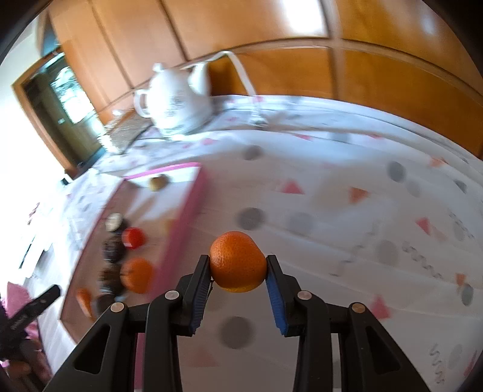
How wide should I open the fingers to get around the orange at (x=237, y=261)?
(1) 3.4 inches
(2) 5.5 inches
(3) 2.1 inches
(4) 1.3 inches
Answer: (4)
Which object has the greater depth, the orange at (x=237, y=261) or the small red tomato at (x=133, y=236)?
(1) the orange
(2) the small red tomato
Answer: (2)
